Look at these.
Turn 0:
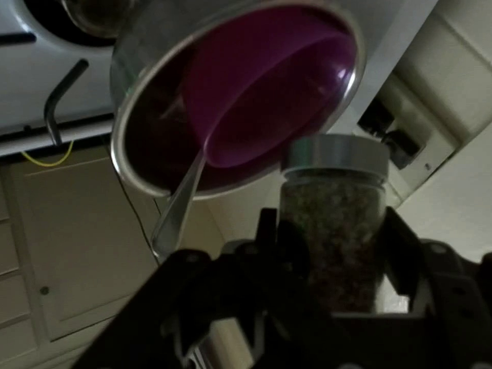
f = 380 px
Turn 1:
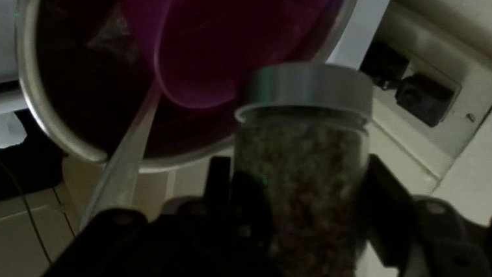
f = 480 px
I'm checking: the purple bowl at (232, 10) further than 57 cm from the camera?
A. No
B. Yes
A

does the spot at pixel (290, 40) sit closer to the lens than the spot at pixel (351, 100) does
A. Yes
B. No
B

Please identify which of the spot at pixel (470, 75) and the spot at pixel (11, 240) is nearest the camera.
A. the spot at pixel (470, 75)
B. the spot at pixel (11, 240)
A

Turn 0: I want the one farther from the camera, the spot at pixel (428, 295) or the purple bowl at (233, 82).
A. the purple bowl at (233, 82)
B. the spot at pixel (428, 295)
A

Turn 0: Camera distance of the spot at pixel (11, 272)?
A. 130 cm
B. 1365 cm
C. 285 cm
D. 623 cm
A

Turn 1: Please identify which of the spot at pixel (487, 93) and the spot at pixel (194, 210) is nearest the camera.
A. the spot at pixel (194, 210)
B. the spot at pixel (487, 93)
A

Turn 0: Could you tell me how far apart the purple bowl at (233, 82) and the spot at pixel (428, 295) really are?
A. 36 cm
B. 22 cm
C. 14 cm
C

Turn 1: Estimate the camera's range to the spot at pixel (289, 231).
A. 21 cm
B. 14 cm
B

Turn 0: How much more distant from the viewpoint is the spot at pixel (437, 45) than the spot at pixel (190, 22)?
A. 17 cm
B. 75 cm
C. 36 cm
A

